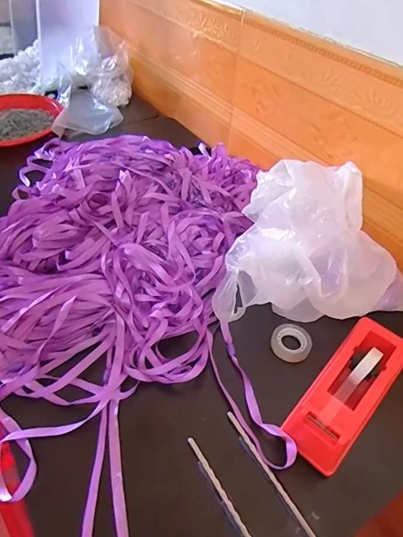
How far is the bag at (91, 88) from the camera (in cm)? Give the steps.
Edge pixels: (103, 26), (88, 135)
Physical size ≈ 24.9 cm
Size in pixels = √((103 − 88)² + (135 − 26)²) = 110 px
Focal length ≈ 370 px
Depth = focal length × physical size ÷ size in pixels = 370 × 24.9 ÷ 110 = 83.8 cm
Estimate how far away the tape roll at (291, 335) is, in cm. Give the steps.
Edge pixels: (270, 343), (312, 343)
Physical size ≈ 5.2 cm
Size in pixels = 312 − 270 = 42 px
Depth = focal length × physical size ÷ size in pixels = 370 × 5.2 ÷ 42 = 45.8 cm
